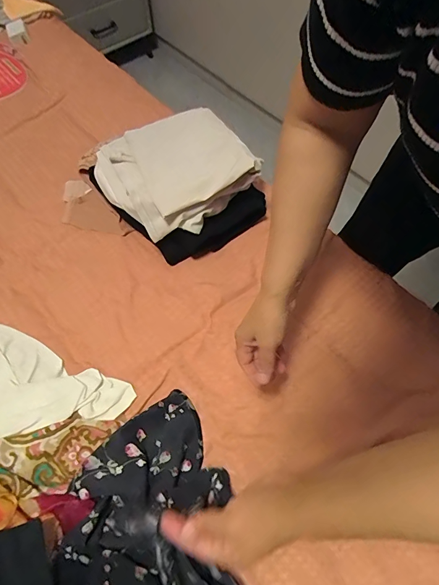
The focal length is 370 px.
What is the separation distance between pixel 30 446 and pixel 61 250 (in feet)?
1.22

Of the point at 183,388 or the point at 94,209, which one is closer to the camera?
the point at 183,388

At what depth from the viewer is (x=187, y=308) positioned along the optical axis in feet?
2.13

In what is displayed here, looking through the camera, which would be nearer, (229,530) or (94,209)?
(229,530)

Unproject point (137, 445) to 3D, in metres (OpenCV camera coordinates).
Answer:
(-0.118, 0.221, 0.531)

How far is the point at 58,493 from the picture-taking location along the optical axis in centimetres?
51.0

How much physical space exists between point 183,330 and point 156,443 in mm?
186

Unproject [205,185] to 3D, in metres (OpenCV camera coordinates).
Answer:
(-0.023, -0.177, 0.608)

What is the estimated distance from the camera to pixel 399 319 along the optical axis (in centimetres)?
62.9

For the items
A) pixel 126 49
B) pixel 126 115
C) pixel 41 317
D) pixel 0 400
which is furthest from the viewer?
pixel 126 49

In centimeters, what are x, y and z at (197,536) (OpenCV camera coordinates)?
(-2.1, 23.1, 34.9)

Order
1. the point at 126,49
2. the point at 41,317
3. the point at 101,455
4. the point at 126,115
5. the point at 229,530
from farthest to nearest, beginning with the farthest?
the point at 126,49 > the point at 126,115 > the point at 41,317 > the point at 101,455 > the point at 229,530

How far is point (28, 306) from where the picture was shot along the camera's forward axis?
673 millimetres

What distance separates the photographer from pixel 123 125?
105.1 centimetres

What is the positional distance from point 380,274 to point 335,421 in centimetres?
28.3

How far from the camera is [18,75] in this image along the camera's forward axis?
978 mm

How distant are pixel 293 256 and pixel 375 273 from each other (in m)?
0.31

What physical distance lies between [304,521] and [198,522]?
0.10 metres

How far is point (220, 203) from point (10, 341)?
43.3cm

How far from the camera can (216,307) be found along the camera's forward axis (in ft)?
2.17

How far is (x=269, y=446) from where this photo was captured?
548 millimetres

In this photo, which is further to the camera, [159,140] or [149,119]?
[149,119]

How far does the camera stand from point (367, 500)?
0.962ft
